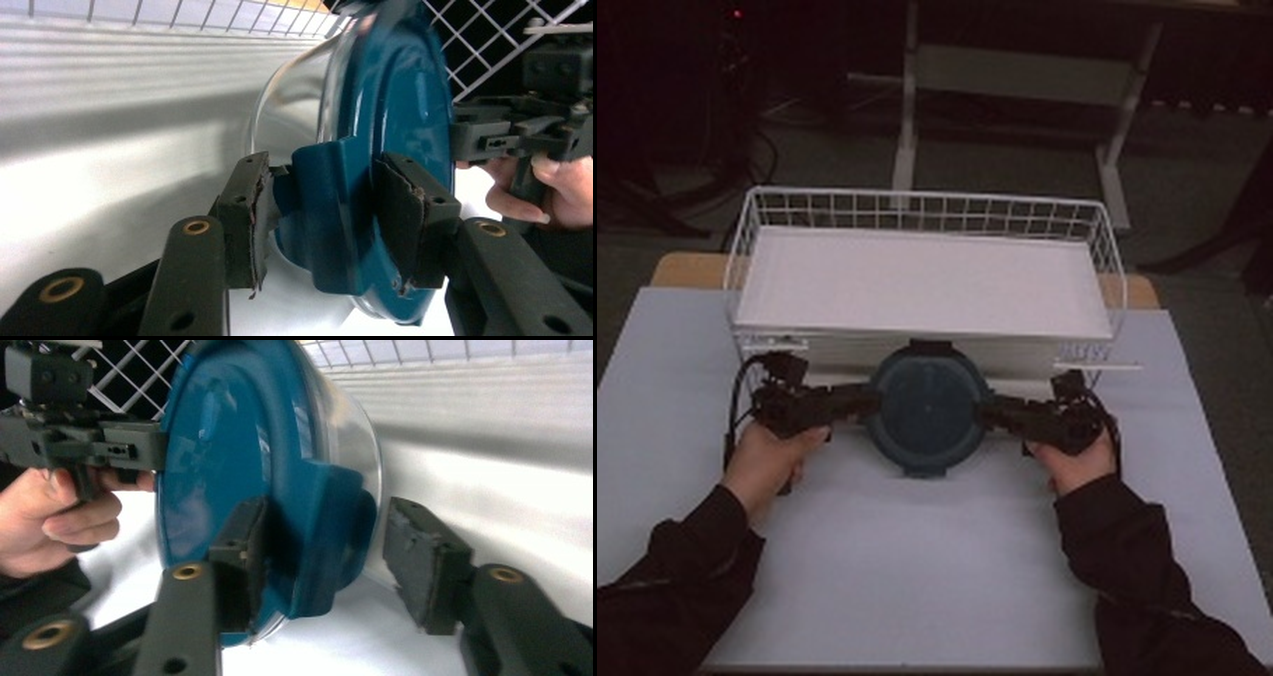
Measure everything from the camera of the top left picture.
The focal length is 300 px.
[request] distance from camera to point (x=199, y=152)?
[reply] 16.5 centimetres
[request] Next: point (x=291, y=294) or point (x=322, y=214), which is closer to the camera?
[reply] Point (x=322, y=214)
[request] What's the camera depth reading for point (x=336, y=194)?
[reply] 9.2 centimetres
